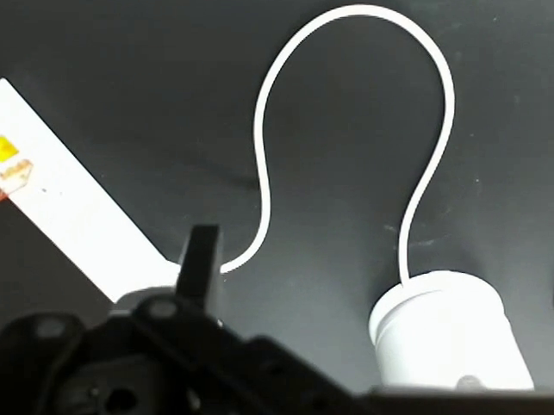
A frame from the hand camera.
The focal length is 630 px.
**Question:** depth of the surface at (359, 264)
**Answer:** 0.618 m

**Question:** How far apart, point to point, are the adaptor near (61, 199) and the surface at (295, 71)?
**Answer:** 0.219 m

**Question:** Which is nearer in depth, the surface at (342, 187) or the surface at (75, 53)?
**Answer:** the surface at (75, 53)

**Question:** Pick the nearer of the adaptor near (61, 199) and the surface at (101, 409).
**Answer:** the surface at (101, 409)

**Question:** Distance from camera to the surface at (295, 71): does it exceed 0.7 m?
**Answer:** no

**Question:** distance from camera to the surface at (534, 352)?
**Answer:** 0.697 m

**Question:** Distance of the surface at (101, 409) relative to the surface at (534, 352)?
**Answer:** 0.672 m

